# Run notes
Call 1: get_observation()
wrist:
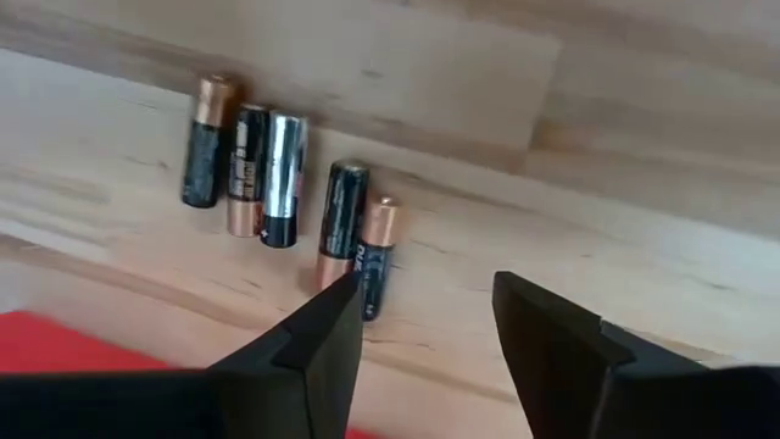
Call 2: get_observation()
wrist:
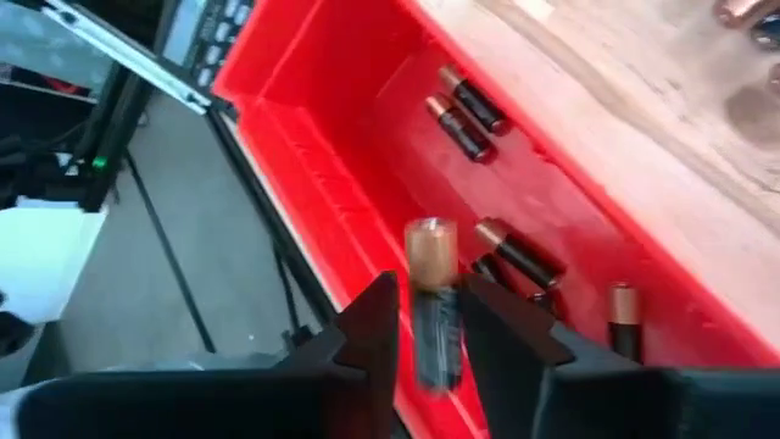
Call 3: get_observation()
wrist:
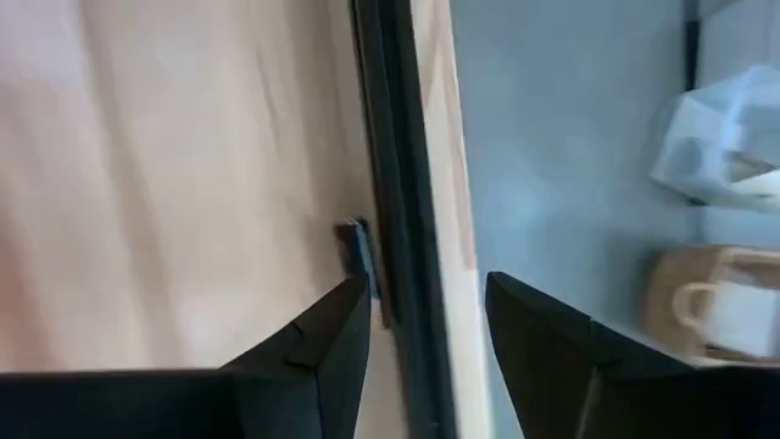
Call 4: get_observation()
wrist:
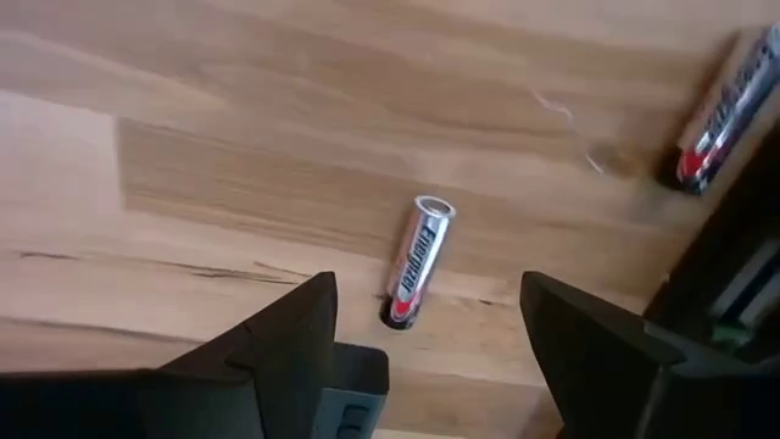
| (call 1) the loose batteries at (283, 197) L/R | left |
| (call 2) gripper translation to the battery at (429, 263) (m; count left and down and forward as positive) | 0.00, -0.01, 0.00 |
